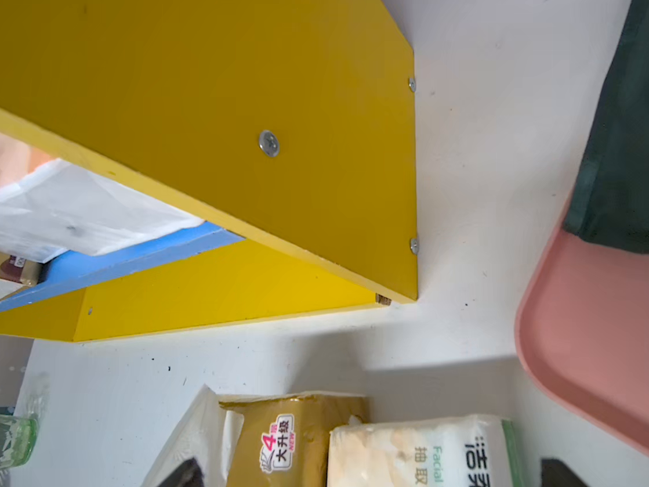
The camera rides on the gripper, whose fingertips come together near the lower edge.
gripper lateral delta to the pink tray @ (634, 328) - 13 cm to the right.
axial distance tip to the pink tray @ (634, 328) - 9 cm.
